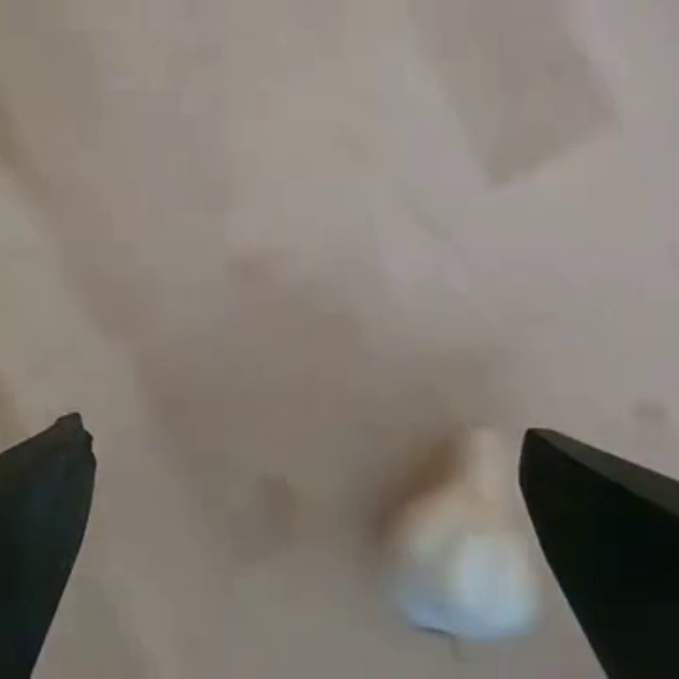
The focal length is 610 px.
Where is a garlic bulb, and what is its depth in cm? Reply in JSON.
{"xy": [464, 553], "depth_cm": 17.6}
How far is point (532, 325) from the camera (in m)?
0.206
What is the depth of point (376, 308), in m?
0.212
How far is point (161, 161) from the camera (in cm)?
21.8
